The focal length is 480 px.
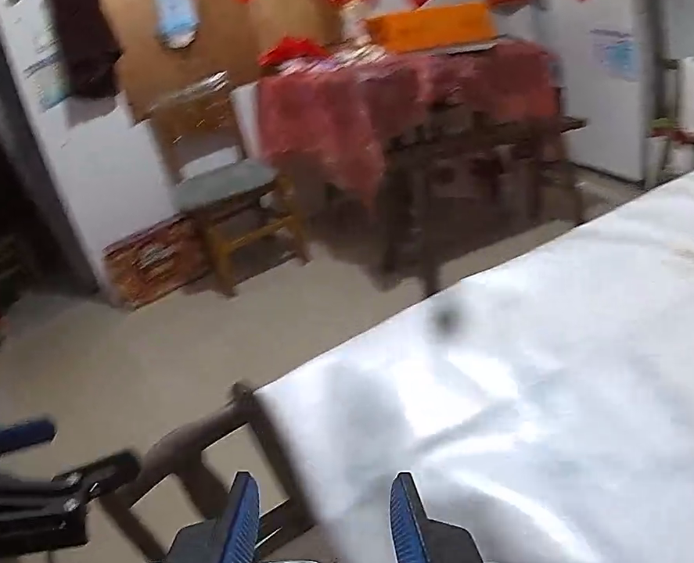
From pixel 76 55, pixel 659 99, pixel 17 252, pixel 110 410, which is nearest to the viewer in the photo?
pixel 110 410

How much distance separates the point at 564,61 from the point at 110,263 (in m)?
2.624

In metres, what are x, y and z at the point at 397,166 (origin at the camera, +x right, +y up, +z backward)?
(0.173, 0.401, -1.637)

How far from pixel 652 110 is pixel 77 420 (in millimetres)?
2986

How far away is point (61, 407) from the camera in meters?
1.435

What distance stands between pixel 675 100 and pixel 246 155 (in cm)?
209.5

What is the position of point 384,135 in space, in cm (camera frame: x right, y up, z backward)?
(12.8, 49.6, -157.5)

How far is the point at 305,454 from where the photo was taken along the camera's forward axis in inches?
9.70

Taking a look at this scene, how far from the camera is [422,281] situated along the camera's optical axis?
160.7 cm

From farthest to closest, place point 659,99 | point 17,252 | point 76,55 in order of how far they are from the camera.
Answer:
point 17,252 > point 659,99 > point 76,55

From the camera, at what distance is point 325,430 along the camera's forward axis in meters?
0.252

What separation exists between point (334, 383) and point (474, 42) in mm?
1679

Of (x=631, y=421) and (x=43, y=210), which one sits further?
(x=43, y=210)

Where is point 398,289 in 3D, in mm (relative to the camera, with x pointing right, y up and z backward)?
(171, -26, -1595)

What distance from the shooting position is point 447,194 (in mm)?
2156

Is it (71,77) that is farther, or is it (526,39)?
(526,39)

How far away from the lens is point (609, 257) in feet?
1.157

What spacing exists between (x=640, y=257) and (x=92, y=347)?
1872mm

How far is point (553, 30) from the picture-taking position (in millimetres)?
2325

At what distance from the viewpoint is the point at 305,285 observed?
171.8 centimetres

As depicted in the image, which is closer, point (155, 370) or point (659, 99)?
point (155, 370)

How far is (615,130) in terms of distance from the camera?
7.512 ft

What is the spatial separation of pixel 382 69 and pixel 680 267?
1361 millimetres
